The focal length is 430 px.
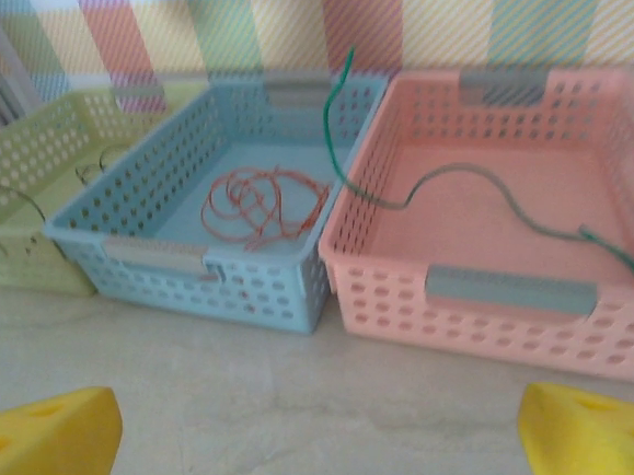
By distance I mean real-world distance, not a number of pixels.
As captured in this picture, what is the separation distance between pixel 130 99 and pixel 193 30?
0.118 m

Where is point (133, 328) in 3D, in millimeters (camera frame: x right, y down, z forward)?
(-146, 72, 336)

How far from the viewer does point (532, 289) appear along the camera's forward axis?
0.211 m

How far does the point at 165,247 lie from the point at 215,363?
3.58 inches

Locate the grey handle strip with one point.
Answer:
[510,289]

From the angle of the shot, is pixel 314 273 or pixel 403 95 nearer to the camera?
pixel 314 273

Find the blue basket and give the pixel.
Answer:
(252,289)

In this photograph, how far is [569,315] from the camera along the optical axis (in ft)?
0.735

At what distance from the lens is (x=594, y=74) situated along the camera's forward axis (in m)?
0.396

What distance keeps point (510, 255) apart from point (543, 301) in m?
0.138

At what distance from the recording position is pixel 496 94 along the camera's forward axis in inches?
17.01

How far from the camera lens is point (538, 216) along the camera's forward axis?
1.225 feet

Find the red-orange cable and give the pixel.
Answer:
[263, 200]

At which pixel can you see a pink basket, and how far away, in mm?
(623, 348), 232 mm

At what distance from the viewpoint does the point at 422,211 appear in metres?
0.399

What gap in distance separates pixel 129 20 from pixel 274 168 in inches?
11.64

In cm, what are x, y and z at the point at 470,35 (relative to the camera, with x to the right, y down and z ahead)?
(15.6, -20.5, 43.9)

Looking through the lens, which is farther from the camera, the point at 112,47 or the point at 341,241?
the point at 112,47

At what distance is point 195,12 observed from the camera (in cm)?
52.7

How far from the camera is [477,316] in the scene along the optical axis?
24.7 cm

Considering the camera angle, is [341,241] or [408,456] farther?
[341,241]
